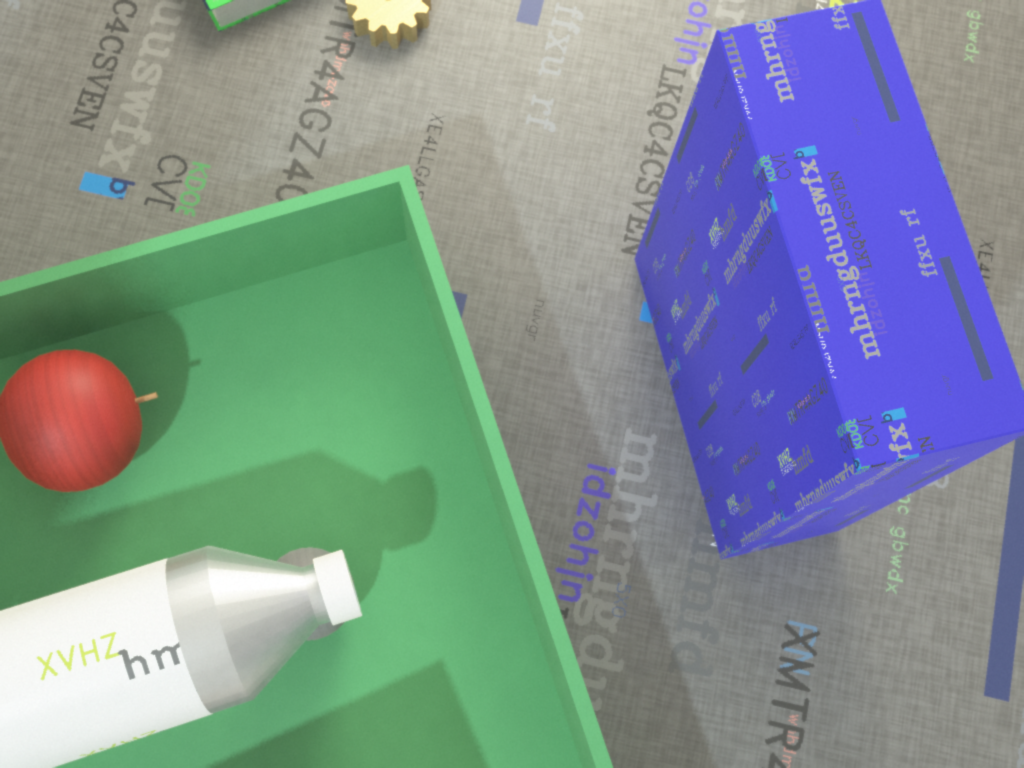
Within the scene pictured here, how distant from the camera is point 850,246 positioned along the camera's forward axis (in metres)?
0.408

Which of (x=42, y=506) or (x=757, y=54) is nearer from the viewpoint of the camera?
(x=757, y=54)

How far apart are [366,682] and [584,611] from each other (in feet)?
0.361

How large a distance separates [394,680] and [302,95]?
31.6cm

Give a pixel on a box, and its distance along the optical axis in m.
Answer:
(818, 286), 0.404 m

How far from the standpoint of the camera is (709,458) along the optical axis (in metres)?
0.577

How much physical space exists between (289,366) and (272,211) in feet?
0.295

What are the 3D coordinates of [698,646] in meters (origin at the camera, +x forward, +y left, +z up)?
(0.589, -0.091, -0.128)

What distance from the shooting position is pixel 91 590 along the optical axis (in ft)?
1.645

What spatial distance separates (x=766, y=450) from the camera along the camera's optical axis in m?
0.483

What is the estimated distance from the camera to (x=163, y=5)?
67.3 cm

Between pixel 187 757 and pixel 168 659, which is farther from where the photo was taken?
pixel 187 757

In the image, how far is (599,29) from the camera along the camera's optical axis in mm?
679

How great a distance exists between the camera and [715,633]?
59.1cm

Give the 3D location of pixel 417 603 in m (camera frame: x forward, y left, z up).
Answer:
(0.587, 0.046, -0.106)

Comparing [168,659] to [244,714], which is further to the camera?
[244,714]

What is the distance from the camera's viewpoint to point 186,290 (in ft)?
1.990

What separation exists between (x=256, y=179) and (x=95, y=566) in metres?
0.217
